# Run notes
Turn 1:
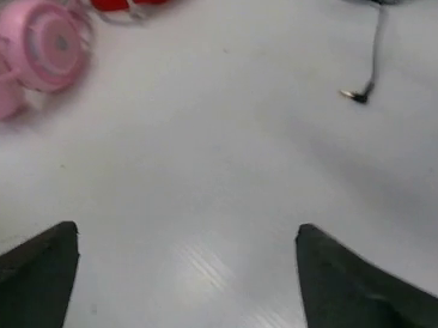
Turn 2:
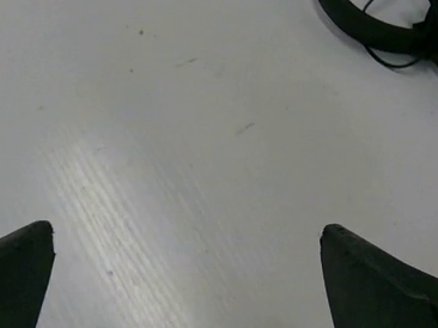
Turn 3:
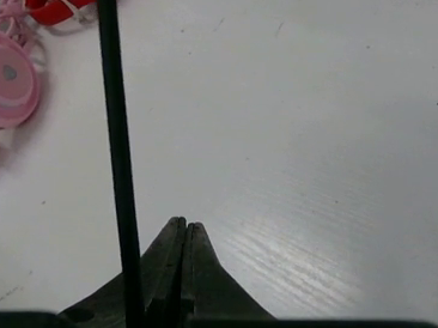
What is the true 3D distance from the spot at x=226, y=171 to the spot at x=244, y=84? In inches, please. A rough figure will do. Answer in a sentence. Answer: I'd say 3in.
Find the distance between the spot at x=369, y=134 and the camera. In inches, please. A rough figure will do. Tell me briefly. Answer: Estimated at 13in.
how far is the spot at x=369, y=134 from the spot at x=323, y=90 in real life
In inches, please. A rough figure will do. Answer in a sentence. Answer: My estimate is 2in.
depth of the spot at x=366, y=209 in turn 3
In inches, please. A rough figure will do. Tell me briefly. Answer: About 12in from the camera.
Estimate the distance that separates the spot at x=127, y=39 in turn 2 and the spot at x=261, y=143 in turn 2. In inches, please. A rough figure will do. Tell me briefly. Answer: ~5in
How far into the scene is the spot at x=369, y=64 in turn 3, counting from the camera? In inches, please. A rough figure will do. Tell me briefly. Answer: Depth: 14in.
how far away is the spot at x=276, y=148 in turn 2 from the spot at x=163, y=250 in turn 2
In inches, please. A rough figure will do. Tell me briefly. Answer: Looks like 4in.
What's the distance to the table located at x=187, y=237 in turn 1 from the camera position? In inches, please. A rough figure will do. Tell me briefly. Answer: Roughly 16in from the viewpoint.
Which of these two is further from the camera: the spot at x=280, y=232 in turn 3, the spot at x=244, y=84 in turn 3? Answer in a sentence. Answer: I'd go with the spot at x=244, y=84 in turn 3.
